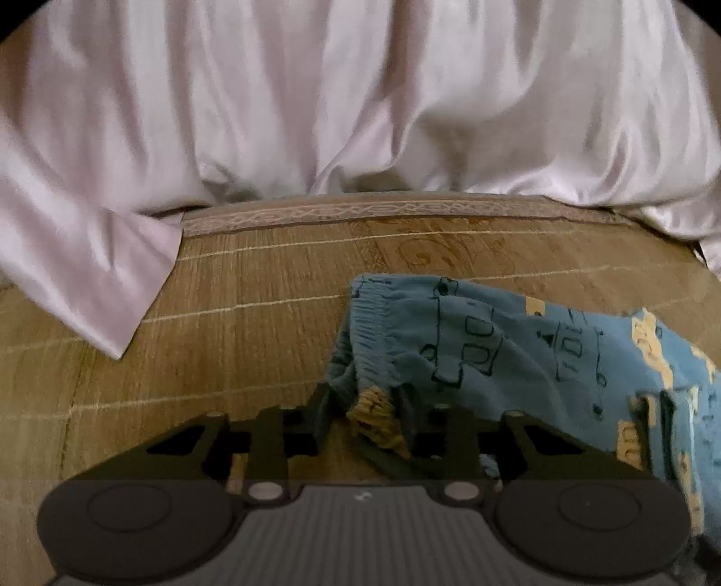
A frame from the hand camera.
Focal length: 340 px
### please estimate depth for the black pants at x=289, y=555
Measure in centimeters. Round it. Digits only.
no black pants in this image

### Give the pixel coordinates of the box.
no box in this image

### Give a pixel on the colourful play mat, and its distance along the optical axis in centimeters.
no colourful play mat visible

